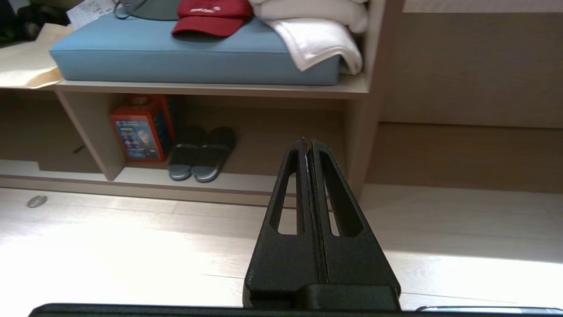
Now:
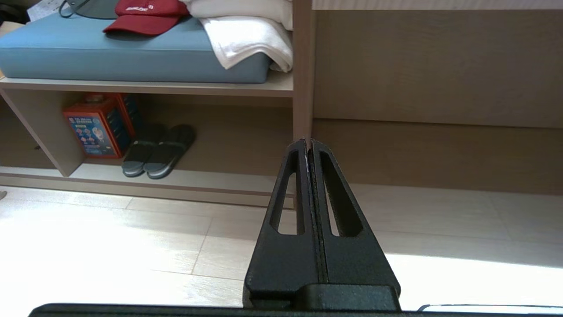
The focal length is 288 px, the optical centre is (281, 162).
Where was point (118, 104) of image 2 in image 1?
[162, 106]
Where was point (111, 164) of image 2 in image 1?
[154, 168]
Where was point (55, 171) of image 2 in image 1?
[99, 175]
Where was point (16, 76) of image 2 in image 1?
[75, 79]
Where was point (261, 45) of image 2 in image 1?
[339, 47]
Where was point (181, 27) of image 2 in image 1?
[248, 29]
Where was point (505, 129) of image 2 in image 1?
[540, 130]
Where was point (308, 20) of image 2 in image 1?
[397, 22]
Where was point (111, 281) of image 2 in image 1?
[172, 288]
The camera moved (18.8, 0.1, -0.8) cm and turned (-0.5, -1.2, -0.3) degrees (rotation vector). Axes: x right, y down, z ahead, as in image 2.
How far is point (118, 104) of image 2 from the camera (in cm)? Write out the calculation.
In image 1: (162, 106)
Lens distortion: small
Without the rotation = (162, 106) rotated by (0.5, 1.2, 0.3) degrees = (169, 103)
Shift in x = 169 - 118 = 51 px
Pixels from centre = 169 - 281 = -112 px
Depth = (focal length * move right - pixels from centre * move ahead) / shift = (288 * 18.8 - (-112) * (-0.8)) / 51 = (5414.4 - 89.6) / 51 = 5324.8 / 51 = 104.4 cm
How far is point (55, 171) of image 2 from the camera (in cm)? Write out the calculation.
In image 1: (99, 175)
Lens distortion: small
Without the rotation = (99, 175) rotated by (0.5, 1.2, 0.3) degrees = (107, 171)
Shift in x = 107 - 55 = 52 px
Pixels from centre = 107 - 281 = -174 px
Depth = (focal length * move right - pixels from centre * move ahead) / shift = (288 * 18.8 - (-174) * (-0.8)) / 52 = (5414.4 - 139.2) / 52 = 5275.2 / 52 = 101.4 cm
